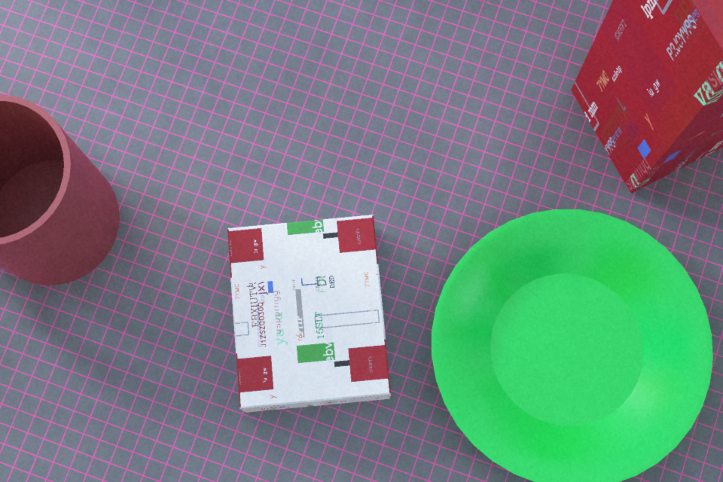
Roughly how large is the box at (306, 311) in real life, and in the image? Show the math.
Actual span ≈ 9.4 cm
Edge pixels: (298, 222), (315, 405)
Apparent span = √((315 - 298)² + (405 - 222)²) = 184 px
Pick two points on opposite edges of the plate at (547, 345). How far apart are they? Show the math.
Actual span ≈ 14.2 cm
Edge pixels: (431, 345), (712, 345)
Apparent span = 712 - 431 = 281 px
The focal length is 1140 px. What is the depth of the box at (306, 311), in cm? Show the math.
Depth = focal length · actual span / apparent span = 1140 · 9.4 / 184 = 58.2 cm
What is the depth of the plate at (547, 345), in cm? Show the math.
Depth = focal length · actual span / apparent span = 1140 · 14.2 / 281 = 57.6 cm
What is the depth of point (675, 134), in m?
0.519
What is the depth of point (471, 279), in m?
0.591
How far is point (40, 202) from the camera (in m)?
0.616
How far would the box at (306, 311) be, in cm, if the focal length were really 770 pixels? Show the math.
Depth = focal length · actual span / apparent span = 770 · 9.4 / 184 = 39.3 cm
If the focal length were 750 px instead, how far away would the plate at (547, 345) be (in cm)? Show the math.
Depth = focal length · actual span / apparent span = 750 · 14.2 / 281 = 37.9 cm
